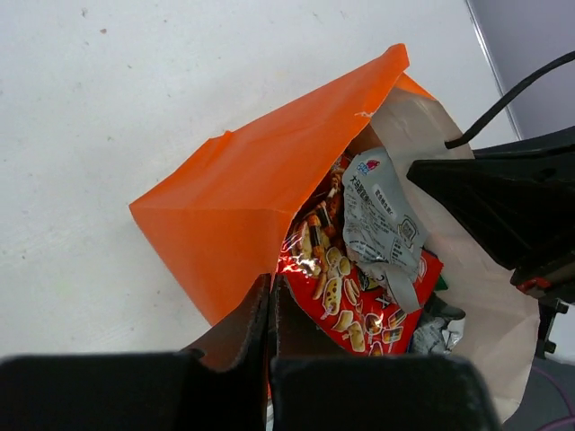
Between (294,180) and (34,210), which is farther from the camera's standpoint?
(34,210)

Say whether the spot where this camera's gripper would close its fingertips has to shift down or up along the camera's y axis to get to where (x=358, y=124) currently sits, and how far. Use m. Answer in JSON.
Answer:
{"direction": "up", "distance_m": 0.064}

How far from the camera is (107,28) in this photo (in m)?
0.404

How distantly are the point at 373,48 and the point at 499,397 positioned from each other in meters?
0.463

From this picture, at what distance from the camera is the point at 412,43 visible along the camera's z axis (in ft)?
1.754

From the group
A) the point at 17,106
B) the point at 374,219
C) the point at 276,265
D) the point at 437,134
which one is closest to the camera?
the point at 276,265

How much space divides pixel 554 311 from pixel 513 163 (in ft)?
1.069

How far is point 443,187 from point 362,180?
0.157 feet

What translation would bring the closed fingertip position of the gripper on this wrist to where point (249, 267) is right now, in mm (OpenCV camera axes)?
(-12, -2, 12)

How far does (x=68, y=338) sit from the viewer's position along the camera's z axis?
38.8 cm

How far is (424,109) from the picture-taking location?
7.43 inches

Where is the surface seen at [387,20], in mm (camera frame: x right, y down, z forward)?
(142, -298, 521)

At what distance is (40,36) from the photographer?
1.258 ft

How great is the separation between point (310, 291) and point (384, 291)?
5.8 cm

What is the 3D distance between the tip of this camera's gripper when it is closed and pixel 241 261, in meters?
0.024

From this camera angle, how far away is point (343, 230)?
0.204 metres

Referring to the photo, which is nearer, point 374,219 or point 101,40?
point 374,219

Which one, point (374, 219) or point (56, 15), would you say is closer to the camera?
point (374, 219)

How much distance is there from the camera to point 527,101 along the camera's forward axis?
609 mm

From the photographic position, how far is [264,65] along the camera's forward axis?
0.462 meters

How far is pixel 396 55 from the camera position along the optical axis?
0.171 meters

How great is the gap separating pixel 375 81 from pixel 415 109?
1.57 inches

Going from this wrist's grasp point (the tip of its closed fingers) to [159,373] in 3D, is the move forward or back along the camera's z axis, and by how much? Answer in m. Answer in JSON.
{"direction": "back", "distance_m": 0.116}

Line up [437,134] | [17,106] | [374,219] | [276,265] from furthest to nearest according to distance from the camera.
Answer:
[17,106] → [374,219] → [437,134] → [276,265]

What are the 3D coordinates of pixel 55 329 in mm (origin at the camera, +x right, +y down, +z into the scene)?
(-264, 124, 384)

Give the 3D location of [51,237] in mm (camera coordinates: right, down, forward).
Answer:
(-268, 21, 384)

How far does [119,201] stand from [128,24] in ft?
0.691
